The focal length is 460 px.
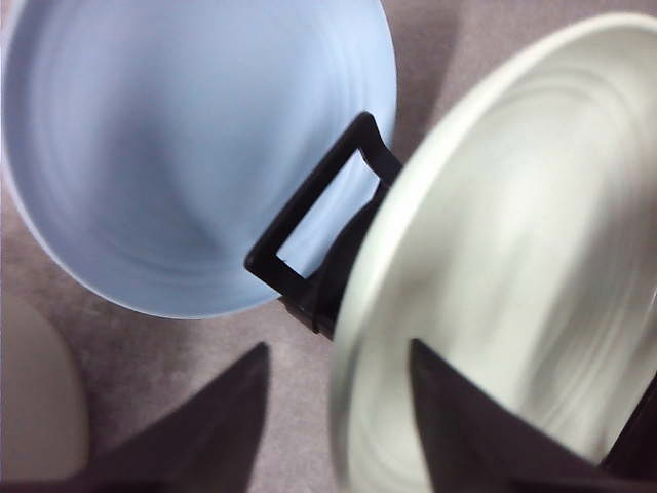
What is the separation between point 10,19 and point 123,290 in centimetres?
11.6

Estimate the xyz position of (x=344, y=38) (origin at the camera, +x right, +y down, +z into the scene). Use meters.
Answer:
(0.004, -0.111, 0.249)

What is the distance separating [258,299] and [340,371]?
0.17 metres

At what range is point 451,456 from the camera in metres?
0.09

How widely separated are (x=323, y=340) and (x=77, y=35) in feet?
0.65

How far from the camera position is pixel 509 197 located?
0.16 m

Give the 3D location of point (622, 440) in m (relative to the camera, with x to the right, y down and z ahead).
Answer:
(0.129, 0.088, 0.211)

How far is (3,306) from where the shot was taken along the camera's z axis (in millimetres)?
285

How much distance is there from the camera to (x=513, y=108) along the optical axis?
0.452 feet

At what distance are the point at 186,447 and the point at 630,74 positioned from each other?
0.17 metres

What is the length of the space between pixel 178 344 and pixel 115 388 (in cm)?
5.1

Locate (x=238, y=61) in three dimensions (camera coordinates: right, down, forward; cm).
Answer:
(-4.9, -9.1, 23.0)

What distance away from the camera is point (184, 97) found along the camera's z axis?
0.22 meters

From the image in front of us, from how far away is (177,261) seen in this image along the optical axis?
0.792 feet

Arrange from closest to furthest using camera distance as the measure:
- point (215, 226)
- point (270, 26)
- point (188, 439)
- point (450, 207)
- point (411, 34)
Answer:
1. point (188, 439)
2. point (450, 207)
3. point (270, 26)
4. point (215, 226)
5. point (411, 34)

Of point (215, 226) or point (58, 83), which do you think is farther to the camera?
point (215, 226)

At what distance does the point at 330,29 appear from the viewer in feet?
0.80

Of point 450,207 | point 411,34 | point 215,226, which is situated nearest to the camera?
point 450,207

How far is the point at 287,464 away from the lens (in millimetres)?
267

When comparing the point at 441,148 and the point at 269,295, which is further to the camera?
the point at 269,295

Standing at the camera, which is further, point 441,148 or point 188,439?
point 441,148

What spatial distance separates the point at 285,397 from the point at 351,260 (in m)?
0.09

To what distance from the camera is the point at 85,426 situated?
280mm
